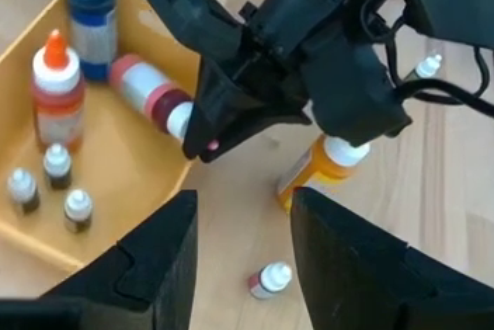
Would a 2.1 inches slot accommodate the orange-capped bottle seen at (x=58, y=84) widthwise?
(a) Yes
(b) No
a
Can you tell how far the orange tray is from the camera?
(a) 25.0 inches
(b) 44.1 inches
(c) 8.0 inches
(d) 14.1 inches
d
